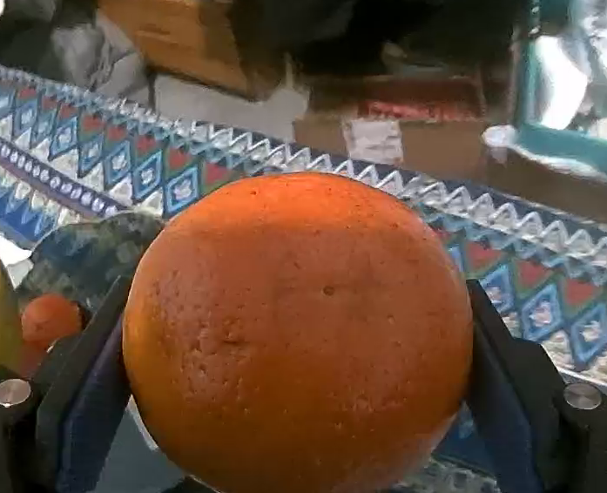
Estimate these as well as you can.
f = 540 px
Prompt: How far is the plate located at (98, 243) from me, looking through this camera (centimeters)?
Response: 40.9

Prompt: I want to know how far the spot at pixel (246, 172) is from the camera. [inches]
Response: 16.0

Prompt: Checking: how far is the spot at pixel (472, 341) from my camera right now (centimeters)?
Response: 9.8

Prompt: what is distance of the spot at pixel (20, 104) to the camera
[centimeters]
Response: 48.0

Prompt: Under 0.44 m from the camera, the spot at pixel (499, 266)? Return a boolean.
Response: true

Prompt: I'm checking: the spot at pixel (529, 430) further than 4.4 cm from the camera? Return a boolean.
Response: true

